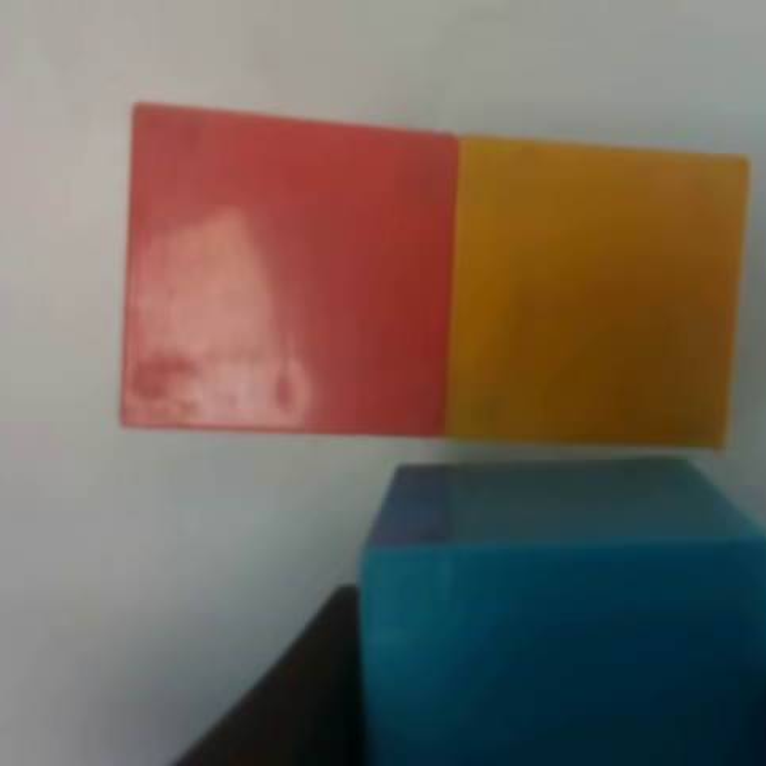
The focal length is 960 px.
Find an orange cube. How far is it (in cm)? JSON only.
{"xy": [597, 296], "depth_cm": 12.7}
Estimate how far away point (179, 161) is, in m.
0.120
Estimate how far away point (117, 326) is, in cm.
15.9
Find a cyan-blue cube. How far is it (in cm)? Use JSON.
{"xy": [567, 613], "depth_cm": 10.3}
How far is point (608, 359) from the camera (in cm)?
12.8
